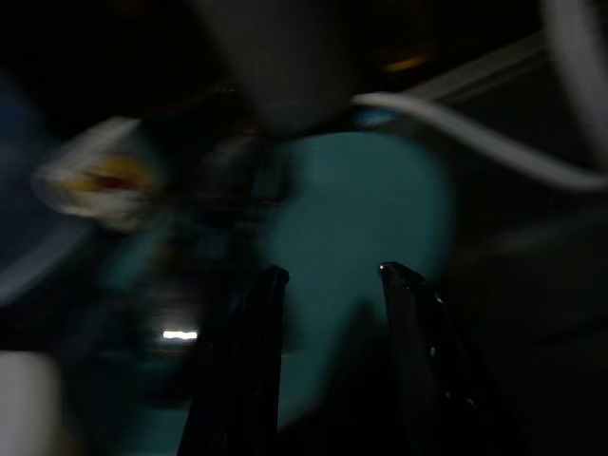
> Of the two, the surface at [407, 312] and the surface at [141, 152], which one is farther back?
the surface at [141, 152]
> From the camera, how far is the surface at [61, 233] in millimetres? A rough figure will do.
~377mm
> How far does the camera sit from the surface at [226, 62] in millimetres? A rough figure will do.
~335mm
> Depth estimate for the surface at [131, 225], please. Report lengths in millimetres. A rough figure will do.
~347mm
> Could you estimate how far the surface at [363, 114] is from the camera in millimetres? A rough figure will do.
~365mm
